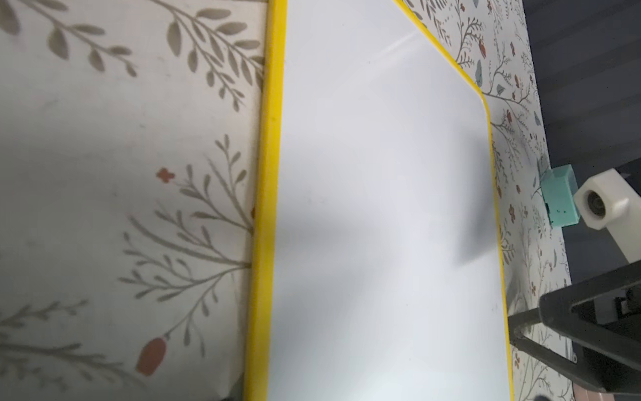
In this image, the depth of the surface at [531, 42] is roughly 19.8 inches.
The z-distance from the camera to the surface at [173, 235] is 4.0 inches.
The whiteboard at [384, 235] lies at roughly 6.2 inches from the camera.
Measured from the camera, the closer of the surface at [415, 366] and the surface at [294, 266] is the surface at [294, 266].
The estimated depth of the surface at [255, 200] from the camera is 4.7 inches.
